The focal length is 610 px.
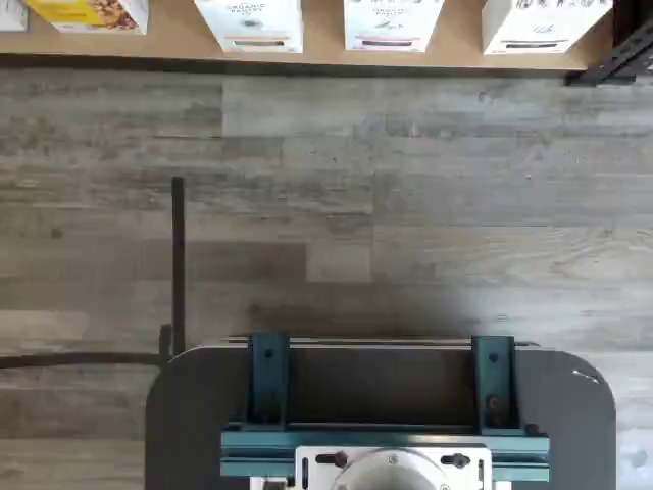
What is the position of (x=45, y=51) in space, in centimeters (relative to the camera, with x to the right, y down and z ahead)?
(-44.0, -31.0, 94.1)

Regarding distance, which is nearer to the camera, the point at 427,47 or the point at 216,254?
the point at 427,47

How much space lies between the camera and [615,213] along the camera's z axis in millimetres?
982

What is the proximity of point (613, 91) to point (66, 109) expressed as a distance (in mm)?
882

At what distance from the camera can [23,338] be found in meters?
1.006

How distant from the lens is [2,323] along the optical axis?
1.008 metres

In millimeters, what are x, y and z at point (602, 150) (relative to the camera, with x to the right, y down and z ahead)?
(425, -168, 986)

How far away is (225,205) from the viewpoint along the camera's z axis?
1.000 metres

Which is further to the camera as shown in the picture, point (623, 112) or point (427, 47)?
point (623, 112)

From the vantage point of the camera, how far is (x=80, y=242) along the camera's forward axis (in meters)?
1.006

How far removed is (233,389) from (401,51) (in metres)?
0.555

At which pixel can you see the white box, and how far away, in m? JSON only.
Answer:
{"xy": [250, 27], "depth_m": 0.829}

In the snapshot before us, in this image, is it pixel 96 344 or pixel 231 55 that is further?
pixel 96 344

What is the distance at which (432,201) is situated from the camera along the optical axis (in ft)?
3.249

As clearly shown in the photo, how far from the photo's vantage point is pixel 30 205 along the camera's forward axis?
101.0 centimetres

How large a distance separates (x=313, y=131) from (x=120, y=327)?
44.6 centimetres

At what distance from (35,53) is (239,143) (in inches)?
13.10

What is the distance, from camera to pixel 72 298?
1.005 meters
